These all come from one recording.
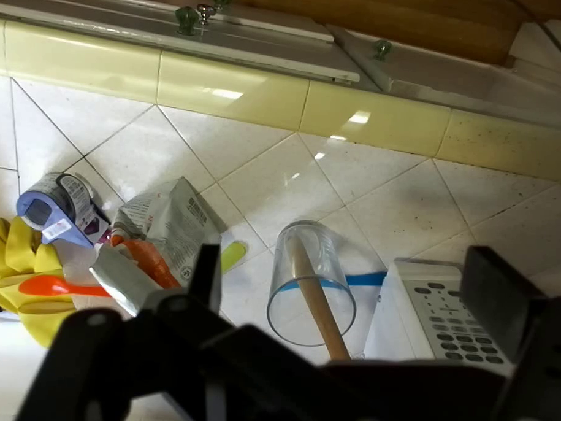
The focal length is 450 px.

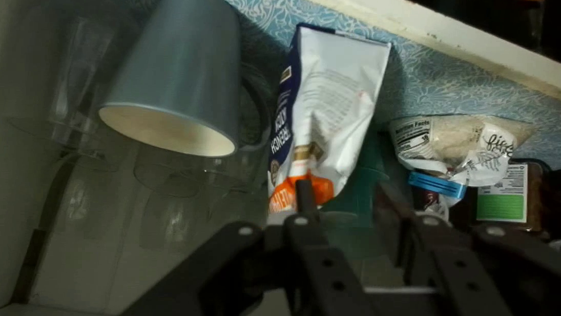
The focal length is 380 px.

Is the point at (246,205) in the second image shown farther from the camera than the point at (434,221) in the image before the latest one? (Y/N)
N
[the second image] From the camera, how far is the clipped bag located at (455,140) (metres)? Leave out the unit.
0.362
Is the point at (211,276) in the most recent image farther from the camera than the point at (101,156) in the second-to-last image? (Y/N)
N
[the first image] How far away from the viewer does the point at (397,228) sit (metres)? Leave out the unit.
0.552
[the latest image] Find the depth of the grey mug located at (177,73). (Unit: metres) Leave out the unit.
0.236
